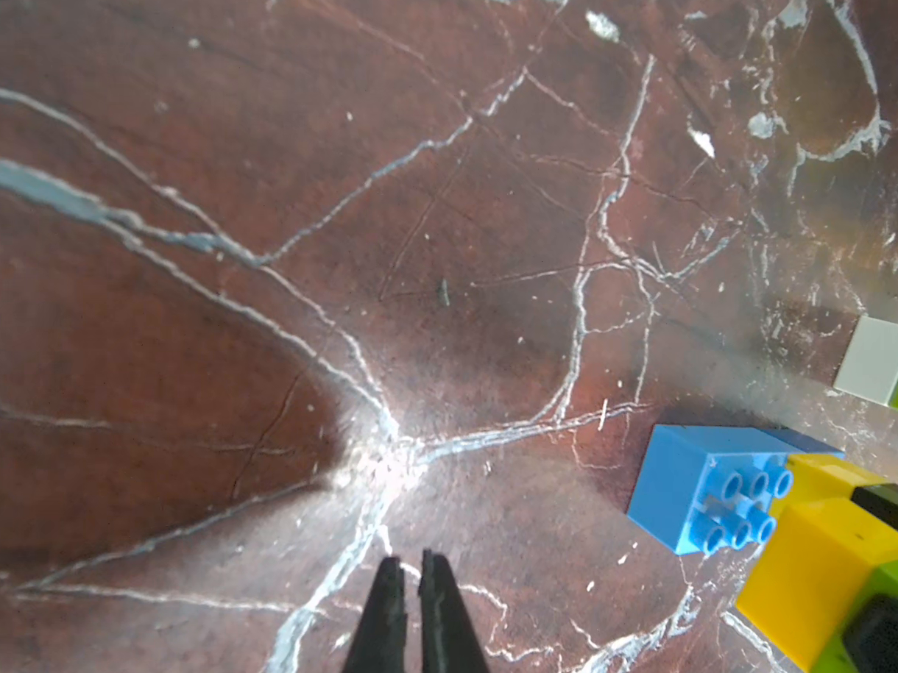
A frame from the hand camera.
**If the blue brick seen at (x=715, y=474) slid sideways at a constant speed, which way, right or left, would get it out of the photo sooner?**
right

**If the camera pans steadily, which direction, right or left, makes the yellow brick seen at (x=827, y=547) drop out of view soonest?**
left

**Moving the yellow brick seen at (x=827, y=547) away from the photo's centre by pushing: which side is the pusher on, right or left?**
left

